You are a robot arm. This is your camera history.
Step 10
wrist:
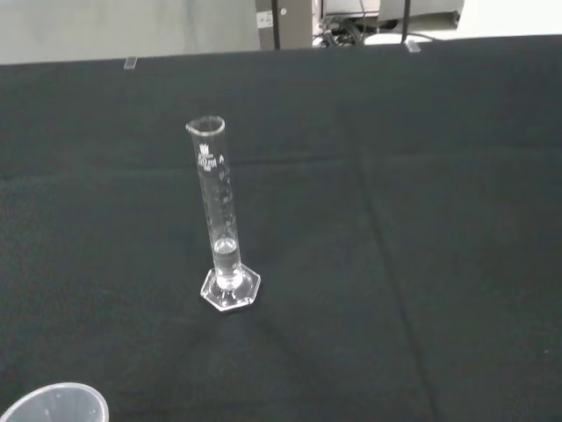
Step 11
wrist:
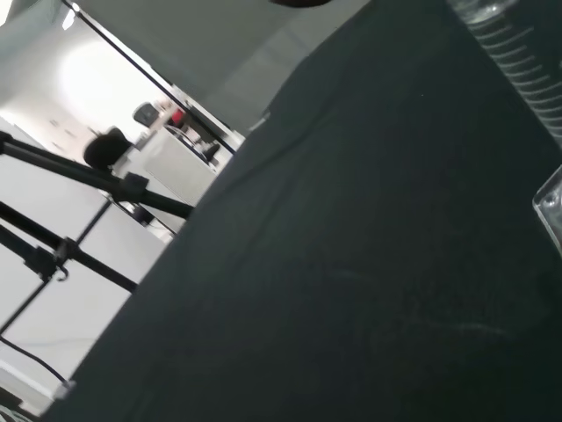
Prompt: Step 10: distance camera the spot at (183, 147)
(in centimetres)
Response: approx. 74.9 cm

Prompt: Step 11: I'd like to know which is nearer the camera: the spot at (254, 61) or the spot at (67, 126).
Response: the spot at (254, 61)

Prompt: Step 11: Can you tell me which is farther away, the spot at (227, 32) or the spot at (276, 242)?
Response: the spot at (227, 32)

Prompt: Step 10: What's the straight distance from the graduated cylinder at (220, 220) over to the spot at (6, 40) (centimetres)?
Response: approx. 161.5 cm

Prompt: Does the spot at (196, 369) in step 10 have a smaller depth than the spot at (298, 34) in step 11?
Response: yes

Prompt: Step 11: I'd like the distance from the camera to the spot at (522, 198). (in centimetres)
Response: approx. 19.7 cm

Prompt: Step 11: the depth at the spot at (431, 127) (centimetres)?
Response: approx. 29.8 cm

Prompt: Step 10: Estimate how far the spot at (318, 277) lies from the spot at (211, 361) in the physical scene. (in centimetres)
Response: approx. 14.3 cm

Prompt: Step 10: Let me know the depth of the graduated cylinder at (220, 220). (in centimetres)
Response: approx. 47.8 cm

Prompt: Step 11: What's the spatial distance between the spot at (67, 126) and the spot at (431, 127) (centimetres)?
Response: approx. 642.5 cm

